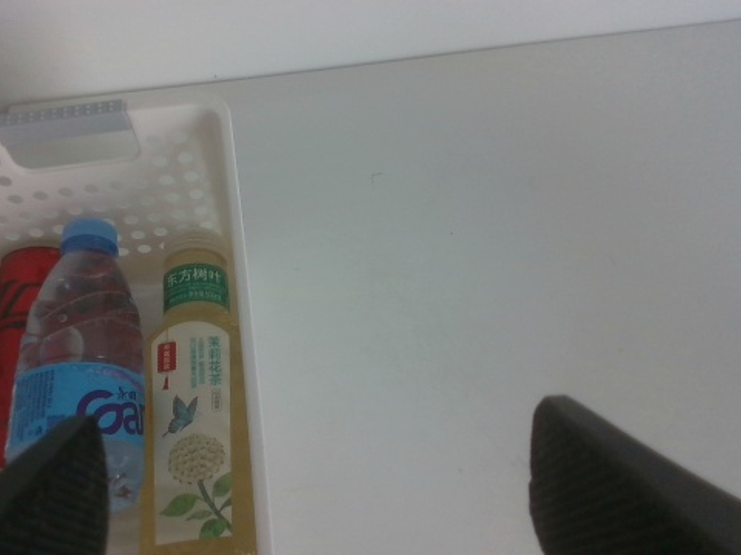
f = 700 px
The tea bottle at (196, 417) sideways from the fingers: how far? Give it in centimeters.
5.6 to the left
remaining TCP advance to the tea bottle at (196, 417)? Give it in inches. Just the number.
7.9
